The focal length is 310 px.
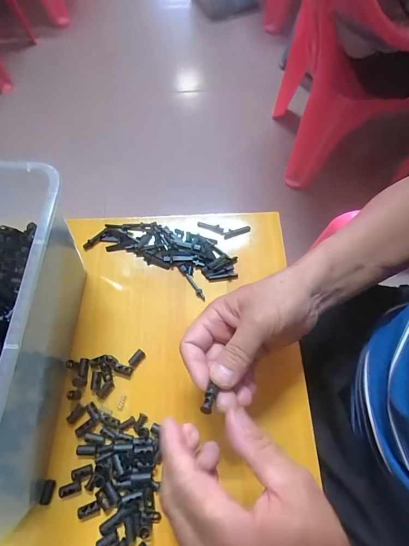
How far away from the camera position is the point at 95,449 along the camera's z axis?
11.69 inches

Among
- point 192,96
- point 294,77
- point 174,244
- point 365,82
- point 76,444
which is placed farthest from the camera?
point 192,96

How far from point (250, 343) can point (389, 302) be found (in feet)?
1.02

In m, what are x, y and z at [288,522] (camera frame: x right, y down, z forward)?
(0.046, 0.137, 0.171)

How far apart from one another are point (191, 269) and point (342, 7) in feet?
2.36

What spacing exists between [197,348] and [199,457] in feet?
0.26

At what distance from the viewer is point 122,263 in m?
0.38

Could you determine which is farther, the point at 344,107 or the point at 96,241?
the point at 344,107

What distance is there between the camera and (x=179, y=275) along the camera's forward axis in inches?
14.62

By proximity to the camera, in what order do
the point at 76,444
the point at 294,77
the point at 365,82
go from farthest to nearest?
the point at 294,77, the point at 365,82, the point at 76,444

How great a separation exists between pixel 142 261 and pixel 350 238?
9.15 inches

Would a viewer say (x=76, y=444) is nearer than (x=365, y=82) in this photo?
Yes

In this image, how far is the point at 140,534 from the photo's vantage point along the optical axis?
27.1cm

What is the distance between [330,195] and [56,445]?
1.29 meters

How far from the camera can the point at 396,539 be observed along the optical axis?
0.31m

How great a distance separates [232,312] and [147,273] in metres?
0.15

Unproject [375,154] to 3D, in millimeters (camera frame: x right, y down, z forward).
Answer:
(661, -456, 1201)

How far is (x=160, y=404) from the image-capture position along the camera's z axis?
0.32 m

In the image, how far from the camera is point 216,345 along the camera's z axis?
275mm

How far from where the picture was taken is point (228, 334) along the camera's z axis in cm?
27.3

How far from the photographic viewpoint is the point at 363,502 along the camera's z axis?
33.0cm

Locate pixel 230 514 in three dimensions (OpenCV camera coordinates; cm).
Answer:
(1.4, 12.8, 16.6)
